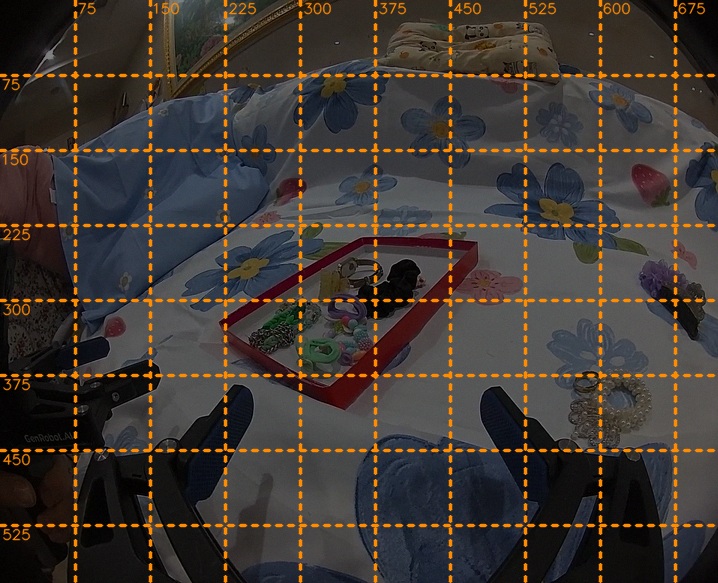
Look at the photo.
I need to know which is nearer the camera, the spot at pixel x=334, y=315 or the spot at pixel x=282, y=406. the spot at pixel x=282, y=406
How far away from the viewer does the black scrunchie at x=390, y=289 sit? around 30.7 cm
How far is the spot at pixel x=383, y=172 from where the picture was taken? around 59.2 cm
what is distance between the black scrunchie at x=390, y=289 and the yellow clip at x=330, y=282 around 7.8 cm
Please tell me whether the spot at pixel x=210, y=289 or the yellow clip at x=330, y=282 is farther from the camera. the spot at pixel x=210, y=289
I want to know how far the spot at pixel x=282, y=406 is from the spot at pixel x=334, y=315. around 14.2 cm
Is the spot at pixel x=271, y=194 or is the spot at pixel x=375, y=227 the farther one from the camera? the spot at pixel x=271, y=194
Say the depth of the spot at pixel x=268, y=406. around 16.8 cm
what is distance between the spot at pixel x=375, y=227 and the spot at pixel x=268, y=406 around 43.4 cm
